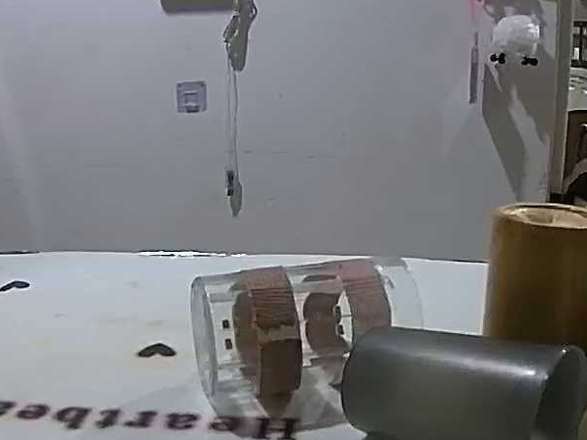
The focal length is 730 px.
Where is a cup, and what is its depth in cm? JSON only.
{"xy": [493, 410], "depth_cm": 32.3}
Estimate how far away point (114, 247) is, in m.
1.31
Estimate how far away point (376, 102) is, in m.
1.24
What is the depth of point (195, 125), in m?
1.25
